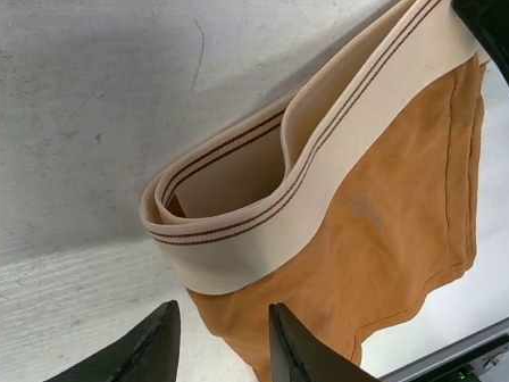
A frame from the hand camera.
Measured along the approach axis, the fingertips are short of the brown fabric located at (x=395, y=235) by 75 mm.
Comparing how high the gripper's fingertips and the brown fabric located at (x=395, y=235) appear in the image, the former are lower.
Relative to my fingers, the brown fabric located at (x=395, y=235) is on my right.
